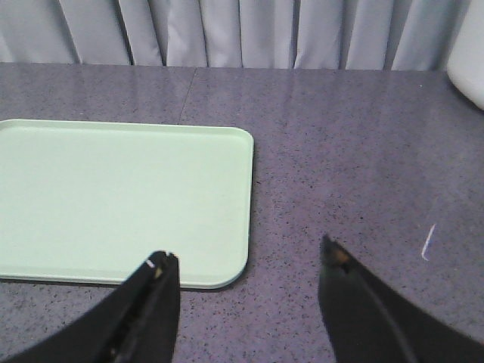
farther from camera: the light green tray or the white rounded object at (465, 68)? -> It would be the white rounded object.
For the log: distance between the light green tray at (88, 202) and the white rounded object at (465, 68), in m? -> ~0.579 meters
